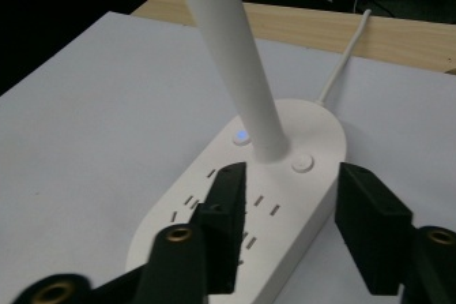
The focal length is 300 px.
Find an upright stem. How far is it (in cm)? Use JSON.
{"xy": [242, 75], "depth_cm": 14.4}
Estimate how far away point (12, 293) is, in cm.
23.7
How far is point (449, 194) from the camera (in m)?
0.186
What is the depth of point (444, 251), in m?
0.063
